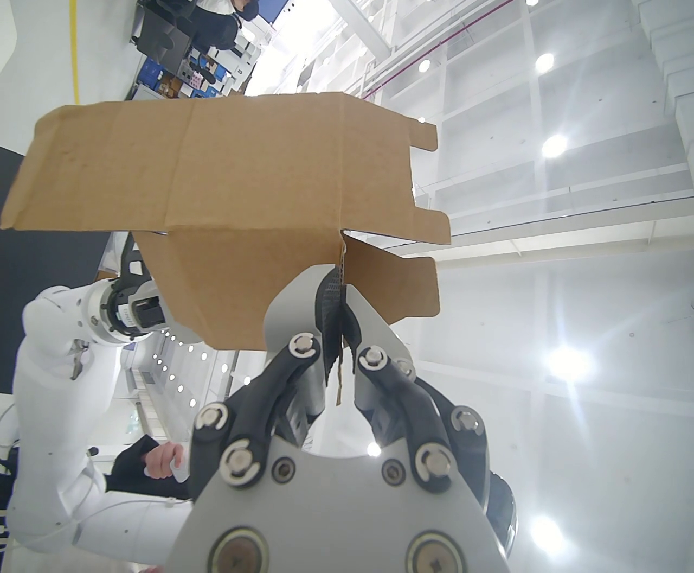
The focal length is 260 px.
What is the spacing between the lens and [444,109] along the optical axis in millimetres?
7763

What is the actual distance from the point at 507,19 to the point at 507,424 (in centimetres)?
1100.9

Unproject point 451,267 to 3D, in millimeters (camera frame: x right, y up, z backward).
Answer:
(3027, 601, -6882)

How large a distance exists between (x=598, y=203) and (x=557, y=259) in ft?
4.537

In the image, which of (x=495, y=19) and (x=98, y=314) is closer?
(x=98, y=314)

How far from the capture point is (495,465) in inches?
220.94

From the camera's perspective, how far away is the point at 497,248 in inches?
210.57

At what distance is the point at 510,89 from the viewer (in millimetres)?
6475

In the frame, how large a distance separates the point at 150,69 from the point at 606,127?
9.291 meters

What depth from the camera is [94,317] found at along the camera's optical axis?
0.270m

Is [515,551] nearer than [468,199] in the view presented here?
Yes

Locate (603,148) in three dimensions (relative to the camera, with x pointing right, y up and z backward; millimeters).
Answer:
(5553, 2959, -4917)

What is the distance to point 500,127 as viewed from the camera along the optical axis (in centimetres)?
652.7

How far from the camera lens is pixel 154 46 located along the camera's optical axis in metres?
3.077

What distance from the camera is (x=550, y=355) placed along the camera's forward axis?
5.322 metres

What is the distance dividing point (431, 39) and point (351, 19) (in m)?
2.668

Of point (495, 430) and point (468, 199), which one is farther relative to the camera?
point (468, 199)
